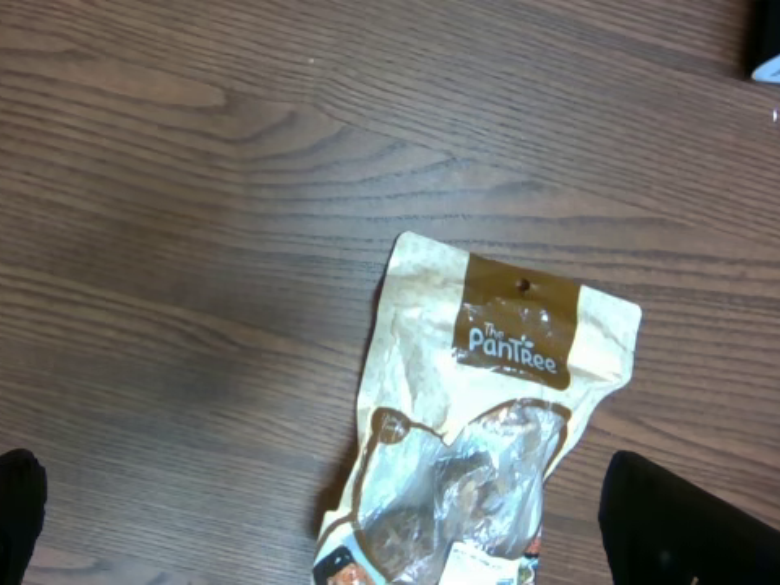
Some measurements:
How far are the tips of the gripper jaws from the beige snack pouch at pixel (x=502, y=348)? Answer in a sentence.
The separation between the fingertips and the beige snack pouch at pixel (x=502, y=348) measures 22.1 cm.
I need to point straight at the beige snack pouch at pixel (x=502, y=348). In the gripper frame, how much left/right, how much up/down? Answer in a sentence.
The alignment correction needed for the beige snack pouch at pixel (x=502, y=348) in the gripper's frame is 10.4 cm right and 8.2 cm down.
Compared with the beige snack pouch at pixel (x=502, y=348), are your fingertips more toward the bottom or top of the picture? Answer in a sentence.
The fingertips are nearer the bottom of the picture than the beige snack pouch at pixel (x=502, y=348).
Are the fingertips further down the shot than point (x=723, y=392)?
Yes.
